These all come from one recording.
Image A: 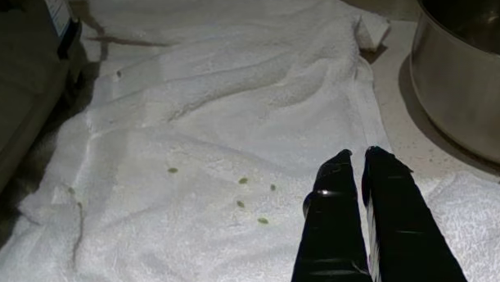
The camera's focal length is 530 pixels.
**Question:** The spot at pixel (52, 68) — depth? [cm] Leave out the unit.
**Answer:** 47.7

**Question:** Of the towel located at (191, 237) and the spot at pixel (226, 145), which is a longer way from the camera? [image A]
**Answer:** spot at pixel (226, 145)

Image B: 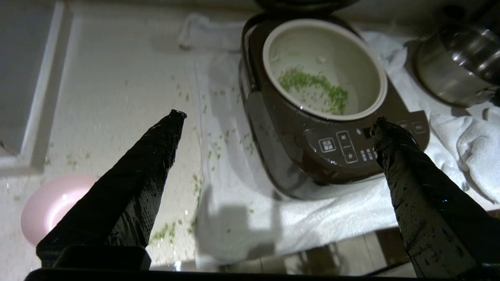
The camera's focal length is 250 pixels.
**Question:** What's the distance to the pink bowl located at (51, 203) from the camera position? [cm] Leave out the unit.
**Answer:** 41.2

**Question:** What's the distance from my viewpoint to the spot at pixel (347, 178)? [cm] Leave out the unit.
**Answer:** 36.2

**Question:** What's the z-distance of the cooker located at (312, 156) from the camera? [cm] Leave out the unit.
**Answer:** 35.0

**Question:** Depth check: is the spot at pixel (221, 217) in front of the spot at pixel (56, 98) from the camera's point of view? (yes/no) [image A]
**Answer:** yes

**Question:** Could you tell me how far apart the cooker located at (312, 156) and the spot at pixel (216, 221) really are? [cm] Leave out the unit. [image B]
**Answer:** 22.7

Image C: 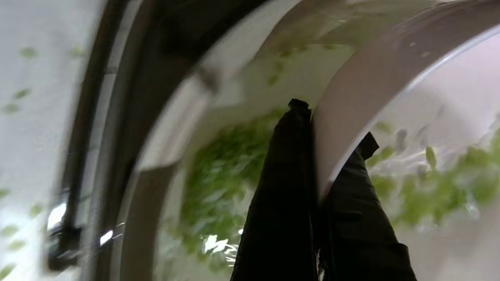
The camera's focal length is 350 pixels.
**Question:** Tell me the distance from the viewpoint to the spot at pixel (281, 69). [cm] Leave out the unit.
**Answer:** 24.0

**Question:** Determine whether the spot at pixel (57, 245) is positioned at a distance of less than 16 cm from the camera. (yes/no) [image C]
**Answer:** no

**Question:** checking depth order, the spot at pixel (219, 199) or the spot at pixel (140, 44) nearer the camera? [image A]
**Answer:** spot at pixel (219, 199)

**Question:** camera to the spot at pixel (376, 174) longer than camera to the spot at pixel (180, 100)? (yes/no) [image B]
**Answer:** no

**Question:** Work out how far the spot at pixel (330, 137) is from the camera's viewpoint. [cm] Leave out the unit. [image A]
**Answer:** 47.8

